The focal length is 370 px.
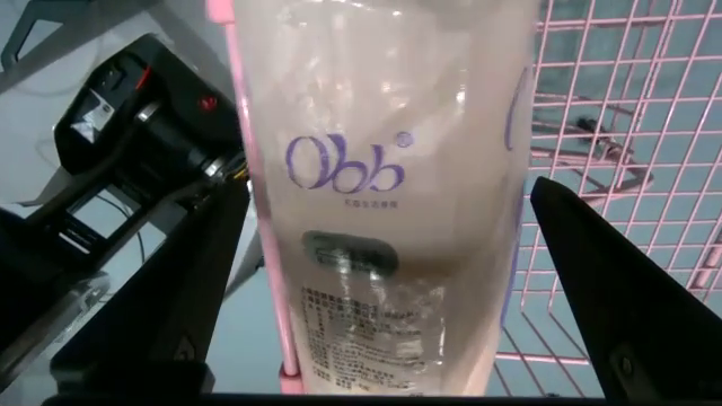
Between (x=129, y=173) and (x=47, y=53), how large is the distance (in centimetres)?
21.5

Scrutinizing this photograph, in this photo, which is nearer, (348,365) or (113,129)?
(348,365)

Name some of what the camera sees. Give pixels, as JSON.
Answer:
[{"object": "pink pack", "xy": [384, 248]}]

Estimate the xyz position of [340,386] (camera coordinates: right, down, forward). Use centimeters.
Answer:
(-0.6, 5.8, 11.8)

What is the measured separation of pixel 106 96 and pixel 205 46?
0.705 feet

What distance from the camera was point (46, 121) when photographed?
0.640m

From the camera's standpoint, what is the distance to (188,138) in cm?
64.6

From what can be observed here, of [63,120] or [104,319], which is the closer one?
[104,319]

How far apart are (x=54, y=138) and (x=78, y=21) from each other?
21.8 cm

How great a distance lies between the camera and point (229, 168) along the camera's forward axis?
0.660 meters

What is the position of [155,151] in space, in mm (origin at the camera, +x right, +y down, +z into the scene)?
(-363, -92, 661)

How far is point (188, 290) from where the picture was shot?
8.0cm

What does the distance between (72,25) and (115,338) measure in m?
0.708

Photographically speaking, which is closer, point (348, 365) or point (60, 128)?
point (348, 365)

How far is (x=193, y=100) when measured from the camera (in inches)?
24.12

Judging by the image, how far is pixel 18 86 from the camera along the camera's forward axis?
60.8 centimetres

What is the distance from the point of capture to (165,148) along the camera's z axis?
2.151 feet

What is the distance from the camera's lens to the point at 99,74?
60.8 cm
